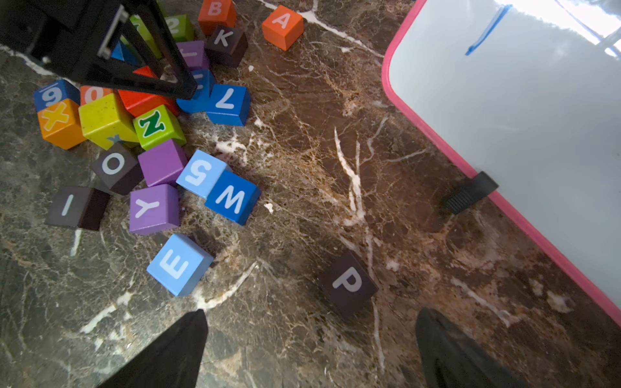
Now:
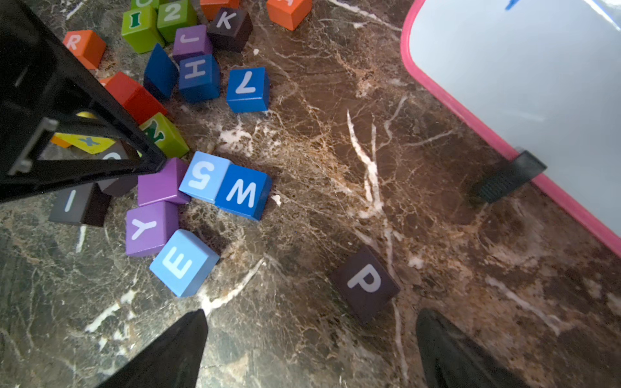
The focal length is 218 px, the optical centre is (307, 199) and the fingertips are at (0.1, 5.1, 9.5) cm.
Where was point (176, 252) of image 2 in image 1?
[172, 254]
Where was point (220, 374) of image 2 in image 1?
[215, 369]
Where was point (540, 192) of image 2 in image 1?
[496, 206]
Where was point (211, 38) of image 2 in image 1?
[209, 54]
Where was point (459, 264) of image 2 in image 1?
[429, 267]
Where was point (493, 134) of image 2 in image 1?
[457, 156]
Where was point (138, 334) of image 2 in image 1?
[134, 334]
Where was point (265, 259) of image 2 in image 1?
[258, 262]
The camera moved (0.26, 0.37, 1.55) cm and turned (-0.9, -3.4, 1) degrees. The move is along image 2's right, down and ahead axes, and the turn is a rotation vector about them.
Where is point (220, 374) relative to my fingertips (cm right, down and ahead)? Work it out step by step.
Same point in image 1: (215, 369)
Lens distortion: small, but non-square pixels can throw off triangulation
Estimated depth ~ 13.4 cm
Right of the camera ~ -5.3 cm
Down from the camera ~ 10.1 cm
From the fingertips = (right, down, depth) - fingertips = (-5.3, 10.1, 13.4) - (0.1, 5.1, 9.5) = (-5.4, 5.0, 3.9) cm
Would the fingertips close on that exact spot? no
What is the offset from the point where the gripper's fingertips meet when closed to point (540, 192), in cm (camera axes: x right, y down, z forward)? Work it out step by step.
Same point in image 1: (496, 206)
Lens distortion: small
Corrected for the turn = (496, 206) rotated by (0.9, 3.4, -1) degrees = (520, 199)
Parallax in x = 520 - 540 = -20 px
Pixels from centre = 520 - 307 = 213 px
Depth = (focal length * move right - pixels from centre * move ahead) / parallax = (218 * 0.26 - 213 * 1.55) / (-20) = (56.68 - 330.15) / (-20) = -273.47 / (-20) = 13.7 cm
Right of the camera = (x - centre x) * depth / focal length = (540 - 307) * 13.7 / 218 = 14.6 cm
Down from the camera = (y - centre y) * depth / focal length = (192 - 199) * 13.7 / 218 = -0.4 cm
From the fingertips = (right, down, depth) - fingertips = (14.6, -0.4, 13.7) - (0.1, 5.1, 9.5) = (14.5, -5.5, 4.2) cm
Would the fingertips close on that exact spot? no
